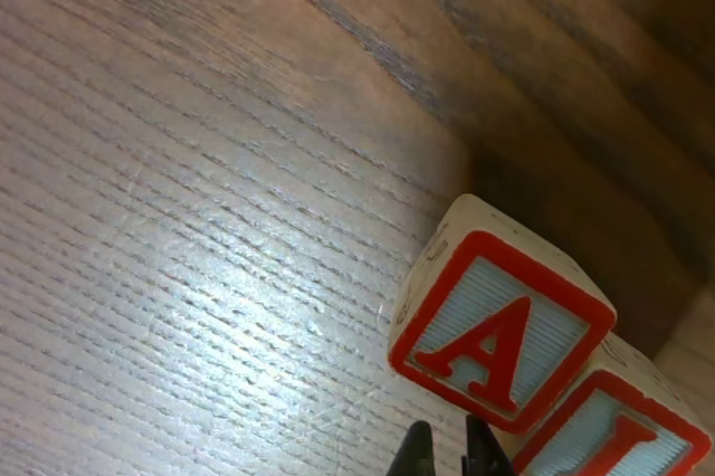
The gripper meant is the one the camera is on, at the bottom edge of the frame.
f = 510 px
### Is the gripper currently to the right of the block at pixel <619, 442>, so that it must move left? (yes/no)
No.

